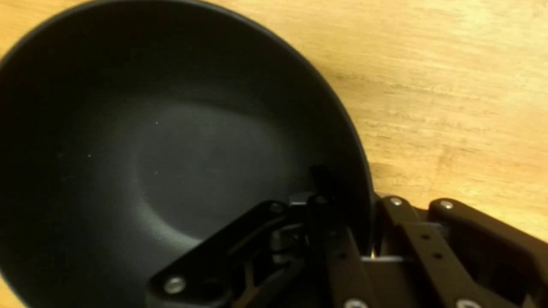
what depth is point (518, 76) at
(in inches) Around 6.7 in.
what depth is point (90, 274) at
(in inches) Around 7.2 in.
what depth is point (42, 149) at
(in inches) Around 6.2 in.
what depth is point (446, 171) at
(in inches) Around 7.4 in.
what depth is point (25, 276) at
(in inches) Around 6.3 in.
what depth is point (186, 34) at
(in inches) Around 5.0 in.
